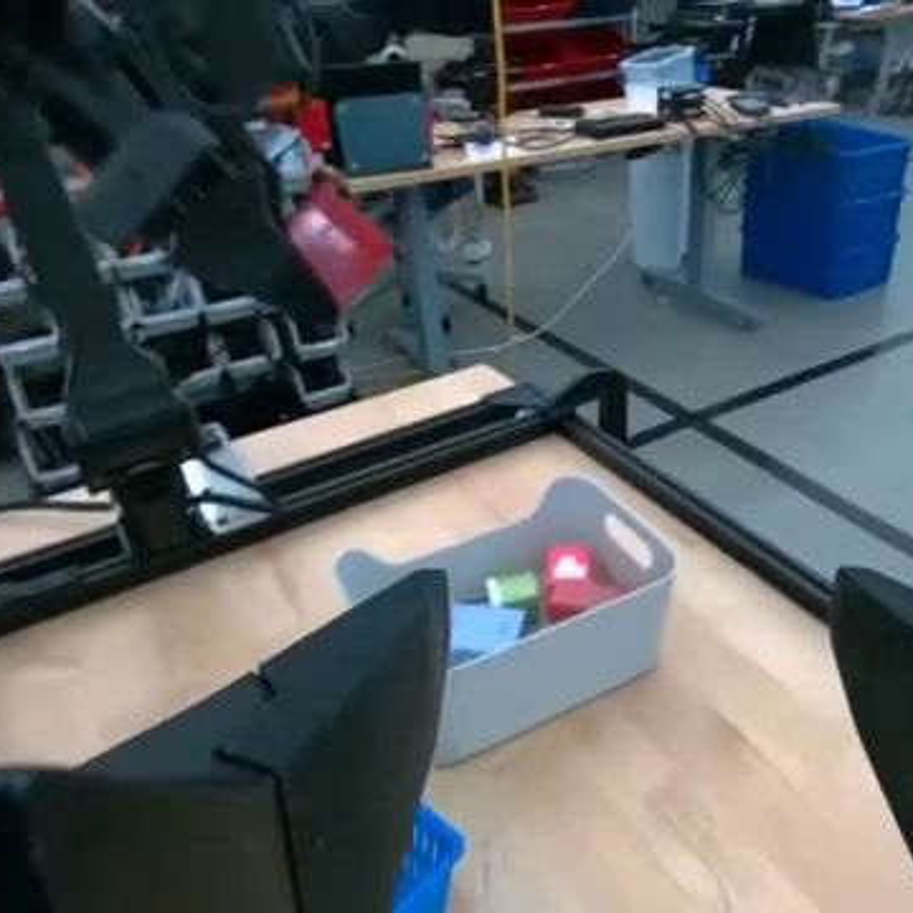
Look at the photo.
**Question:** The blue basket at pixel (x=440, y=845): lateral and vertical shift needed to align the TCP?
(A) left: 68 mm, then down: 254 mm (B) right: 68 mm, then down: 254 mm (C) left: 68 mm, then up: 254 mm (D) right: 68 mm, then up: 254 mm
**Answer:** A

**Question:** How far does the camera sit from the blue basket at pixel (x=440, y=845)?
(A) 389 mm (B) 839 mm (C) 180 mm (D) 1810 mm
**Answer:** A

